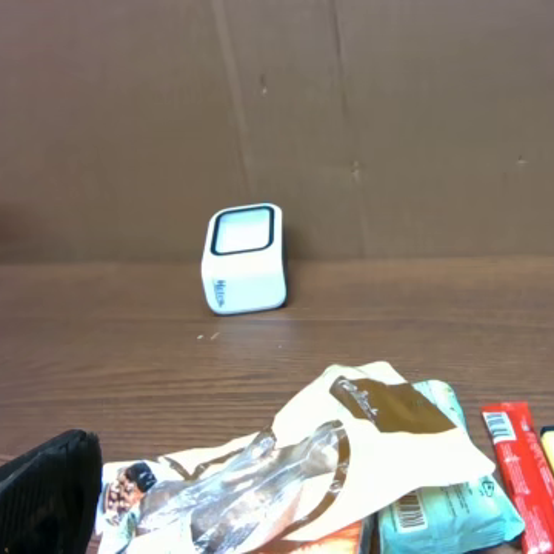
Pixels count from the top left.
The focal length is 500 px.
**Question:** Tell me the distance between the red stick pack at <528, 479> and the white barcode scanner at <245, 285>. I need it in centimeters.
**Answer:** 34.9

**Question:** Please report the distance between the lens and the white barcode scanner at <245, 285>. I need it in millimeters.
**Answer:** 546

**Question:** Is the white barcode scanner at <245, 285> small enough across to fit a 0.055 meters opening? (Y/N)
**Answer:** N

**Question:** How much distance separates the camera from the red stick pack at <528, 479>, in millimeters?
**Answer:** 297

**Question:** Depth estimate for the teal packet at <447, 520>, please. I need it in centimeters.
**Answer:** 26.5

